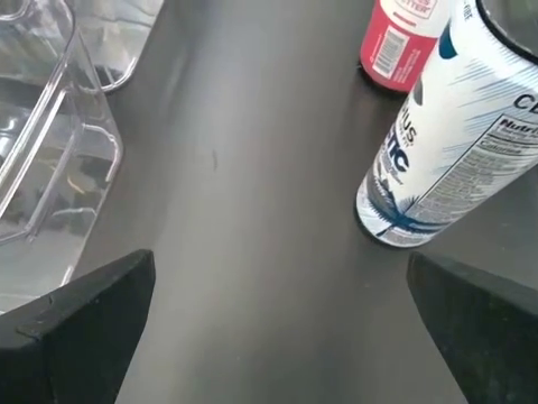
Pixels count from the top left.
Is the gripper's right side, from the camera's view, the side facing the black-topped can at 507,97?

Yes.

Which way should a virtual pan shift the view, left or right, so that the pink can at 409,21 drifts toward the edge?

Left.

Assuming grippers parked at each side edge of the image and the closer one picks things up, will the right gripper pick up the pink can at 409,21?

Yes.

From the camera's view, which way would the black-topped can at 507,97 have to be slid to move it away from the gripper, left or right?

Right.

